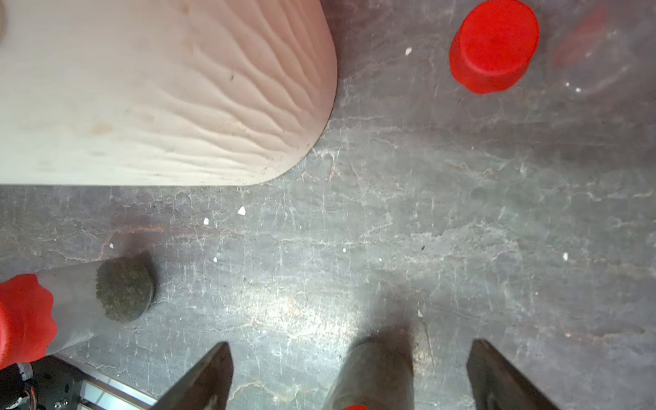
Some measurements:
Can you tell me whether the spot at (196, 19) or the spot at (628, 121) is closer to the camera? spot at (196, 19)
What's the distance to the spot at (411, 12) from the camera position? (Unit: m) 0.279
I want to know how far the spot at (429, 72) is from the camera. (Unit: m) 0.273
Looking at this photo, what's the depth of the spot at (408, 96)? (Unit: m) 0.279
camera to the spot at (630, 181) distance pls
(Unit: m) 0.224
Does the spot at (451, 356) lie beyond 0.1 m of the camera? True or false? True
